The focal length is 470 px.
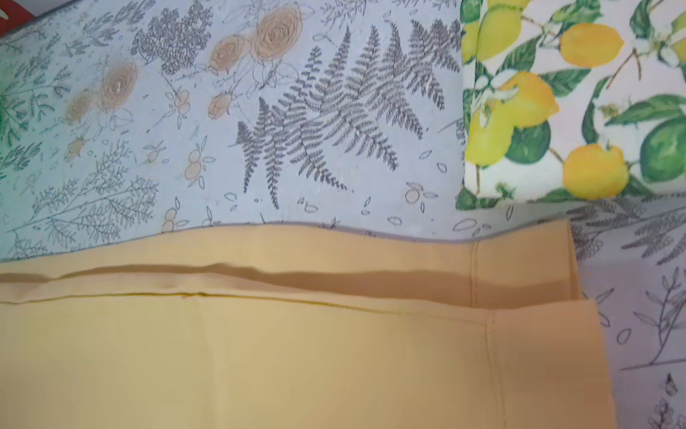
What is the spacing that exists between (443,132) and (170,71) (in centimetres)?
22.9

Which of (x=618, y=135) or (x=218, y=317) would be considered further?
(x=218, y=317)

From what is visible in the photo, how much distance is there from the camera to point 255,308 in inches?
9.12

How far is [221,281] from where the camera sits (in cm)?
25.6

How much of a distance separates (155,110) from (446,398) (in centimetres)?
29.0

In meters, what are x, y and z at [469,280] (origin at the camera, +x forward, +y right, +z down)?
(0.200, 0.057, 0.027)

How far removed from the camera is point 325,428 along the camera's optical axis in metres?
0.20

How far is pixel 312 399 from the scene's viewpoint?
8.05 inches

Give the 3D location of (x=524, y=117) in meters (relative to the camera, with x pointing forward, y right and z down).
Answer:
(0.180, 0.072, -0.035)

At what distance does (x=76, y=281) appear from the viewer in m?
0.31

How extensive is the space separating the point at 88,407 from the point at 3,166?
0.843 ft

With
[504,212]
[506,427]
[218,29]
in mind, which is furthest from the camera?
[218,29]

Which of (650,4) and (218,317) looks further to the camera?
(218,317)

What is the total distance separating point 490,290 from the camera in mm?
193

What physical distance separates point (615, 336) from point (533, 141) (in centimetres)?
7.7

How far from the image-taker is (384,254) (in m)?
0.23

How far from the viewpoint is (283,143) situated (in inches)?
11.57

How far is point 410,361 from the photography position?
0.19m

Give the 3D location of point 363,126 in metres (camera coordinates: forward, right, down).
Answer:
(0.267, 0.014, -0.044)

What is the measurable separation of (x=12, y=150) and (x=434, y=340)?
16.30 inches

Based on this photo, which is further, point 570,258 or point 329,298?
point 329,298

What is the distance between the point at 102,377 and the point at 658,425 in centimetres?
27.7

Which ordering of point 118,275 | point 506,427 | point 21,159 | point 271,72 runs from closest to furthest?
point 506,427 < point 118,275 < point 271,72 < point 21,159
